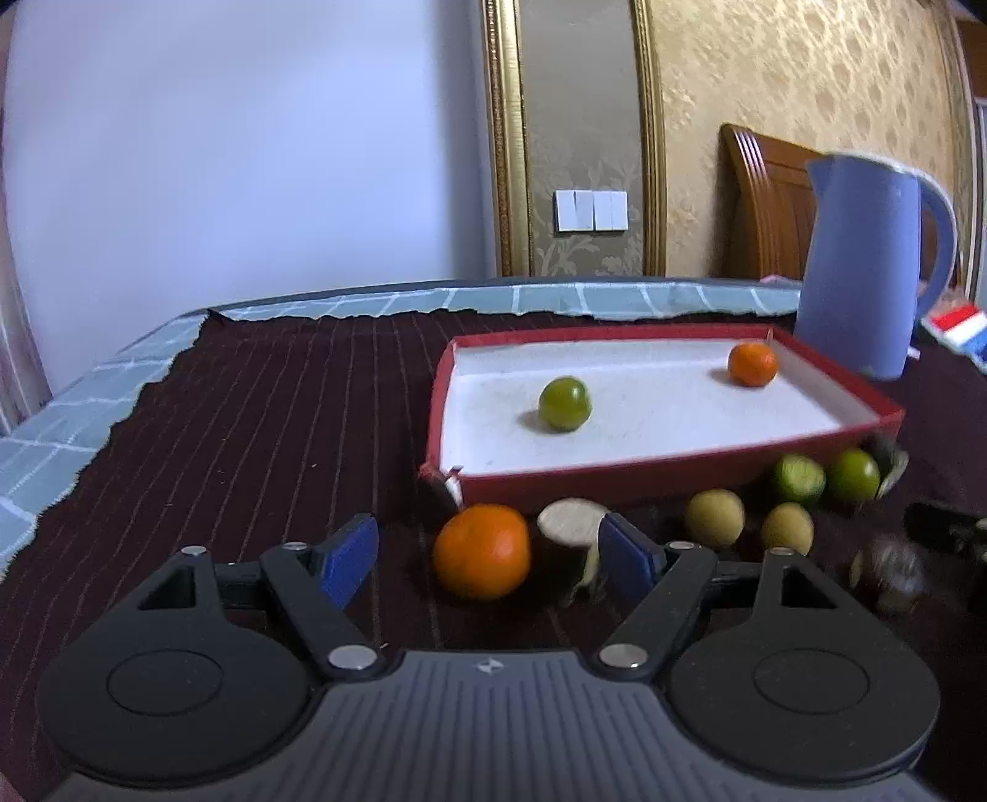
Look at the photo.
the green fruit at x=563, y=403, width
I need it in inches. Probably around 1.4 inches.
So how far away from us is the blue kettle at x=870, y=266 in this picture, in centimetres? Close to 32.6 centimetres.
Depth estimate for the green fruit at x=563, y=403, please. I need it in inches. Depth: 11.6 inches.
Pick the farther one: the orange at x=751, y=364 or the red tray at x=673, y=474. The orange, it's more distant.
